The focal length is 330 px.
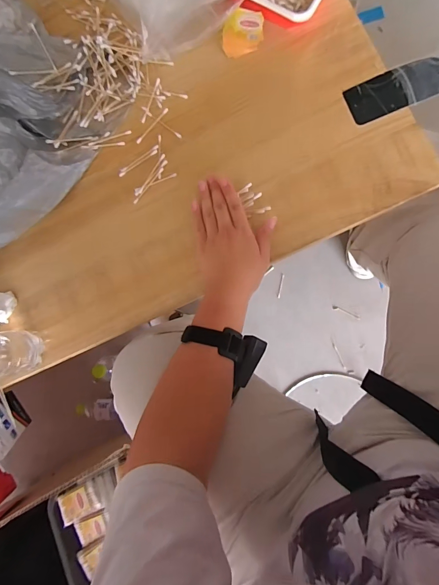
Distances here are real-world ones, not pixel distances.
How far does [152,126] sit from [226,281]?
287 millimetres

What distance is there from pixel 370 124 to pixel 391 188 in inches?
3.89

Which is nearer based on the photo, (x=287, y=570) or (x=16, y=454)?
(x=287, y=570)

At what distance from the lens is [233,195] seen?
1.588 ft

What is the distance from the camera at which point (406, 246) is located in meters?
0.51

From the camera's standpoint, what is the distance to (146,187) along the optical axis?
20.50 inches

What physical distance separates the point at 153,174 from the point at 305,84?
0.26m

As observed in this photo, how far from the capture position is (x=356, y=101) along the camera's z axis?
0.49 meters

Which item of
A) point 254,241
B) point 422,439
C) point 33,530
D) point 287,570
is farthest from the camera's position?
point 33,530

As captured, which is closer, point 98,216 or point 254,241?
point 254,241

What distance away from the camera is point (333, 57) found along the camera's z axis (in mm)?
497

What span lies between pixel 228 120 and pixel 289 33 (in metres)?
0.15

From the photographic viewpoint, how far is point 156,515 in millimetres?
301

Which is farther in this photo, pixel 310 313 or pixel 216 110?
pixel 310 313

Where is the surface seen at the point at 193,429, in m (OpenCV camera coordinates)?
(-0.029, 0.157, 0.378)

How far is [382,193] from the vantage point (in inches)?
18.93

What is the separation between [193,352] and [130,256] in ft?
0.66

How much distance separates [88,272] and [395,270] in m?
0.48

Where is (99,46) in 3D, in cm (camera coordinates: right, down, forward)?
(-18.3, -37.5, 50.9)

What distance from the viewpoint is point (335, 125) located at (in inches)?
19.25

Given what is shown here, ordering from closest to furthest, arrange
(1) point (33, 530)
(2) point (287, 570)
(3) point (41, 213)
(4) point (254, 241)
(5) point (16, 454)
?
(2) point (287, 570) < (4) point (254, 241) < (3) point (41, 213) < (1) point (33, 530) < (5) point (16, 454)

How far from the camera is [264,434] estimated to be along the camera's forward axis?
42.7 centimetres

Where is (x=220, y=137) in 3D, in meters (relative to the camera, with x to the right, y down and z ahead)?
(0.001, -0.239, 0.515)
